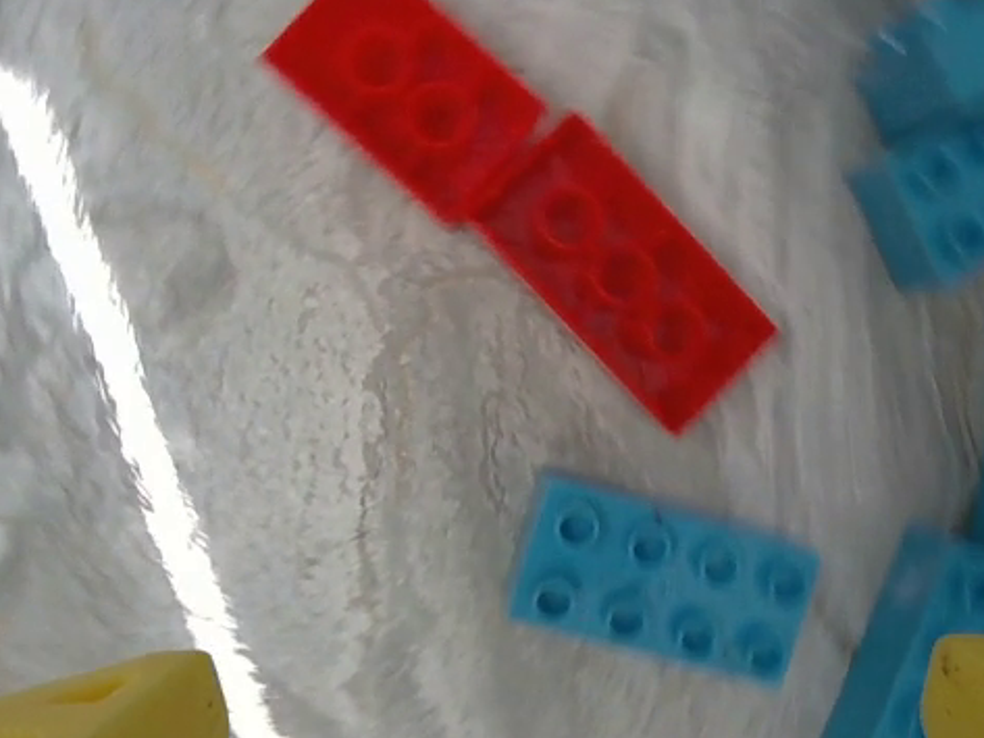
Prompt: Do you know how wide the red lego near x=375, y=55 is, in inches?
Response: 1.2 inches

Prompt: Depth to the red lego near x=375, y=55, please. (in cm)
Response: 16.0 centimetres

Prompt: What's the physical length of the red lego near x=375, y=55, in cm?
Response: 4.7 centimetres

